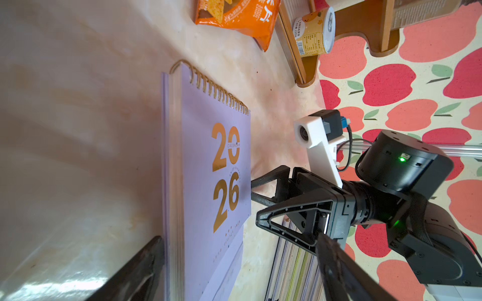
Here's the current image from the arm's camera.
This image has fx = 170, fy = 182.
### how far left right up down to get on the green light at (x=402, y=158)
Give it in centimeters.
right: 16.8 and up: 0.1

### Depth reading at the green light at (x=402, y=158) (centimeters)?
17.2

